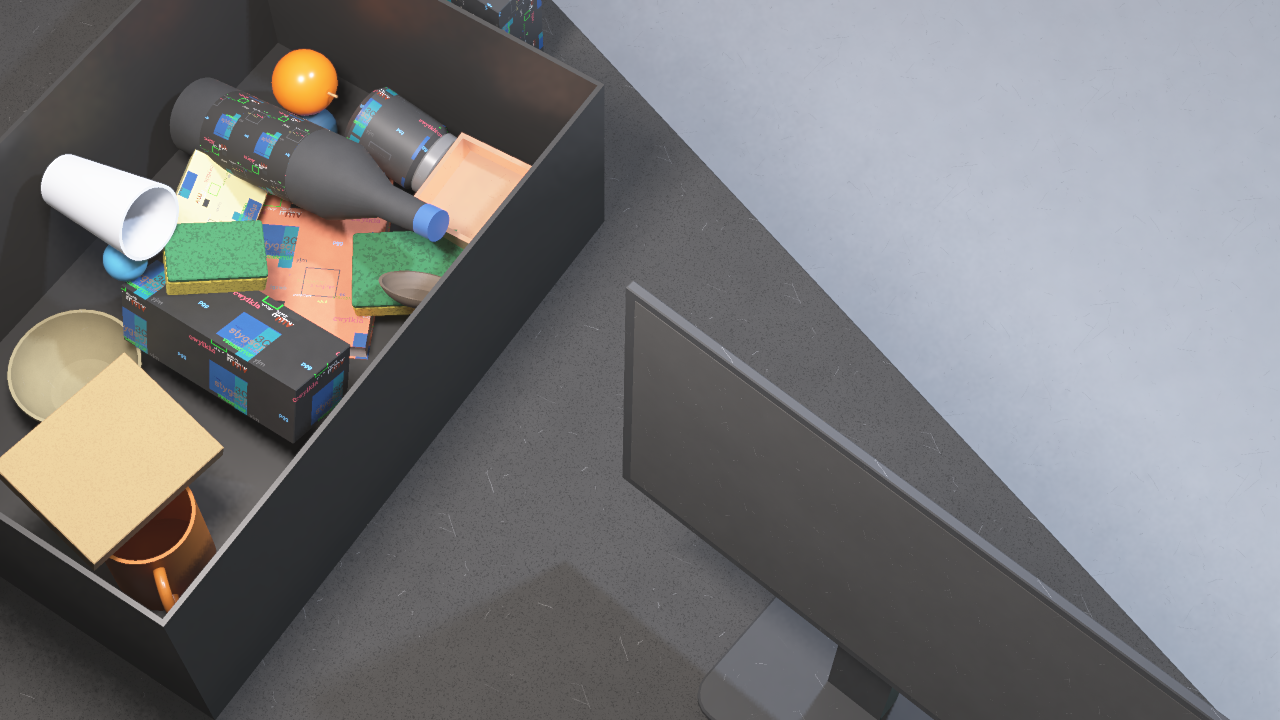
Does the bottle located at (294, 158) fall at a range of less than 1 meter from the camera?

no

Range to the ball located at (122, 265)?

1.7 meters

Looking at this photo, what's the depth of the sponge located at (215, 258)?

1.7 meters

does pixel (332, 194) sit closer to the lens than pixel (650, 99) does

yes

The cup located at (112, 204) — depth?

1.7 meters

Depth of pixel (1097, 93) from the viewer?

3.1 meters

What distance separates pixel (527, 277) from the camera?

1.8 meters

Depth reading at pixel (380, 519)?

1.7 meters

